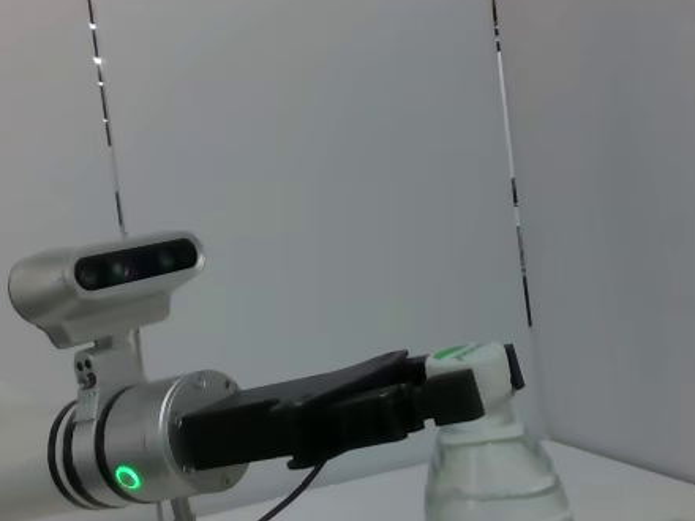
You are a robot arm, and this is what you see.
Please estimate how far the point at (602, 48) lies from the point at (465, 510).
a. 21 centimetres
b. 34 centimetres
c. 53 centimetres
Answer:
c
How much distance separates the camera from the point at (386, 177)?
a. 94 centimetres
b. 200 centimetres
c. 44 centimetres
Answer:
a
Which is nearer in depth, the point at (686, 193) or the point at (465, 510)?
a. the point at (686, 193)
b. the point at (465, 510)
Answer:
b
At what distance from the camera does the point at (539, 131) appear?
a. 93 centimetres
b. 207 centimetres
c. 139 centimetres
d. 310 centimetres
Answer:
a
